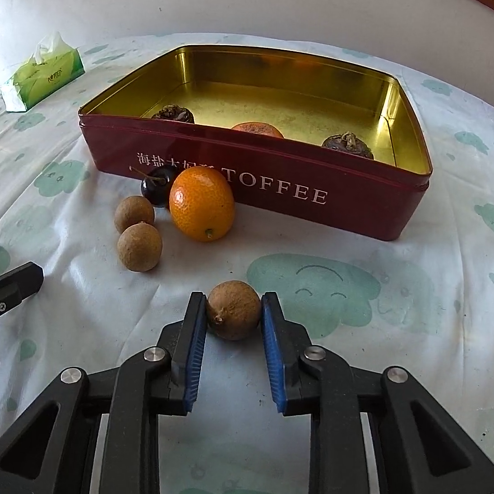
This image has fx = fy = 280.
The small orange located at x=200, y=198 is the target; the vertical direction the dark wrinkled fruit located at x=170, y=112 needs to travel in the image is down.
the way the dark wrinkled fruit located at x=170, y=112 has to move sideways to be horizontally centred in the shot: right.
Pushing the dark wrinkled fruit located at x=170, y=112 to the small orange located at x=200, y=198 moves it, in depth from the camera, closer
